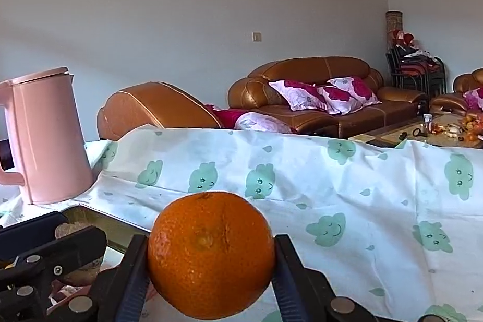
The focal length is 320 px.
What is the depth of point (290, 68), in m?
2.914
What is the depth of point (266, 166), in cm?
45.9
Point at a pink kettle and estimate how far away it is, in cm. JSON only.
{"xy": [52, 171], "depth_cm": 48.0}
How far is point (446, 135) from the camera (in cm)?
155.5
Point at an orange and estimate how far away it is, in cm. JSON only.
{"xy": [211, 244], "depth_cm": 10.1}
